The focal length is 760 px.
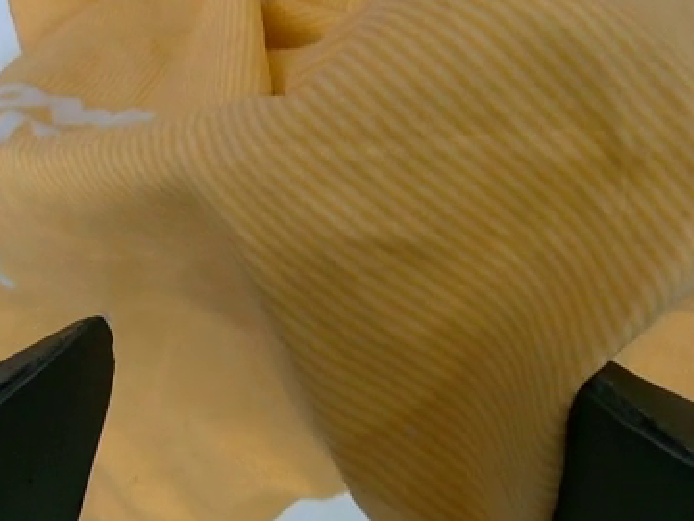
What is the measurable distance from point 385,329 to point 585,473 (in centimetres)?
3.6

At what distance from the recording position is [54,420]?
0.394ft

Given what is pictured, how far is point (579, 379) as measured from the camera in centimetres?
11.4

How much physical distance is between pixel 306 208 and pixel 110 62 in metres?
0.247

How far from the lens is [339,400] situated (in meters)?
0.122

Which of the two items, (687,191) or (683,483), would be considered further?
(687,191)

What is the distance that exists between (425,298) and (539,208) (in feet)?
0.072

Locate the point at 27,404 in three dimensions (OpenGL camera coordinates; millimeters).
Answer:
(-47, -21, -110)

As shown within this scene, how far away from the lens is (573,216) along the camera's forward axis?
0.115m

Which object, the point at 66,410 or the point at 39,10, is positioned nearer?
the point at 66,410

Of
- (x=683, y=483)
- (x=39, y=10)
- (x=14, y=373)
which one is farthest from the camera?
(x=39, y=10)

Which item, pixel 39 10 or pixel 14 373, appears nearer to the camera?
pixel 14 373

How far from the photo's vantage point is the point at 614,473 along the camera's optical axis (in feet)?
0.324

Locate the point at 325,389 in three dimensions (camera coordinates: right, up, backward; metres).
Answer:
(-0.003, -0.021, -0.123)

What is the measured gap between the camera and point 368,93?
0.114 metres

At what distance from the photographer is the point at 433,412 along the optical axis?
0.120 metres

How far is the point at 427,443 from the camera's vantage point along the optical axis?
0.121m

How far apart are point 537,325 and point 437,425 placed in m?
0.022

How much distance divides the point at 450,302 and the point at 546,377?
1.9 centimetres

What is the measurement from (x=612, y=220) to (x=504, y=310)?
21mm

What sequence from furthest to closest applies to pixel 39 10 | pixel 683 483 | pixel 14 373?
pixel 39 10 → pixel 14 373 → pixel 683 483

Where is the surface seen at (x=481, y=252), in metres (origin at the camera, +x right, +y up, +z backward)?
(0.021, 0.001, -0.116)

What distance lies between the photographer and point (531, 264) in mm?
116
